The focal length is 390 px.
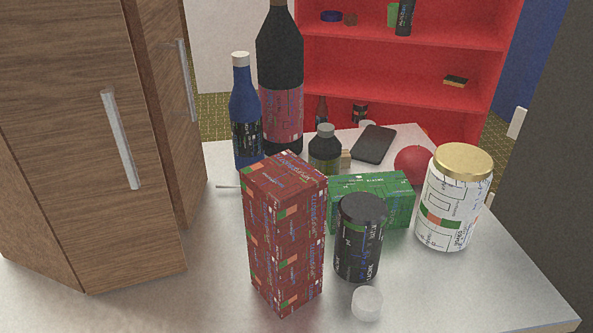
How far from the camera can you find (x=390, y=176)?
646 mm

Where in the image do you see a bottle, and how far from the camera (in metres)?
[245,114], 0.692 metres

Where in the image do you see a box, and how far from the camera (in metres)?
[284, 229], 0.425 metres

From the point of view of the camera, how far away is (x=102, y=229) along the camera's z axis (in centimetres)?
48.8

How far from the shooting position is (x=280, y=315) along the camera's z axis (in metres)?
0.509

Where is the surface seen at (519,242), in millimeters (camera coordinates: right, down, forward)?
(603, 207, 1064)

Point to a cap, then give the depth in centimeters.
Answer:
[366,303], 50.9 centimeters

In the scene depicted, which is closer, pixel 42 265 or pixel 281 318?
pixel 281 318

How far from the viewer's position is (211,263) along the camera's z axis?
0.592 m

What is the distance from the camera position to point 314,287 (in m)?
0.528

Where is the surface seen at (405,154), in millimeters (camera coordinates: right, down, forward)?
(198, -22, 713)

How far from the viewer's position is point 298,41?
688mm

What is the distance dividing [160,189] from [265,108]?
1.062ft

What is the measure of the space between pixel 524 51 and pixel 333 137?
7.064 feet

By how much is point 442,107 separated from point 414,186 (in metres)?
0.960

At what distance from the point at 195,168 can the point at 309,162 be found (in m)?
0.199

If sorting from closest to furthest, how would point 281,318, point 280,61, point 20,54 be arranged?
point 20,54 → point 281,318 → point 280,61

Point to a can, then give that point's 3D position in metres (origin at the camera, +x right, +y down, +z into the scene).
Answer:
[359,236], at (0.081, 0.089, 0.501)

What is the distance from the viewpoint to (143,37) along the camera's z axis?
18.06 inches

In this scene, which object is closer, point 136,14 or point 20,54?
point 20,54

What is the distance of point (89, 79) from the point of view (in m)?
0.385
